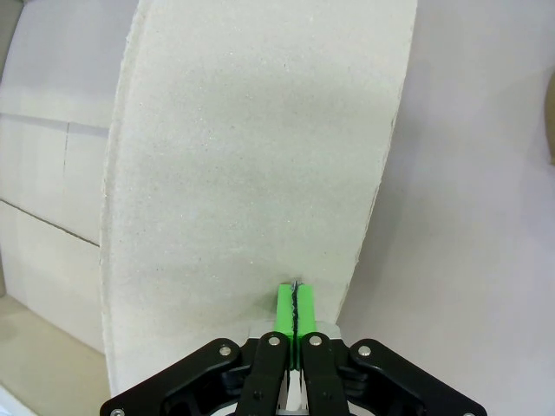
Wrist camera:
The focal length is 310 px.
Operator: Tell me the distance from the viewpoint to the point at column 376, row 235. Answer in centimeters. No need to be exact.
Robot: 20
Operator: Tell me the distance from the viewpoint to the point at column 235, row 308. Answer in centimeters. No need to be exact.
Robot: 14
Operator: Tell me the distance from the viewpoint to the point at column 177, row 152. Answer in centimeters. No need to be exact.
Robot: 12
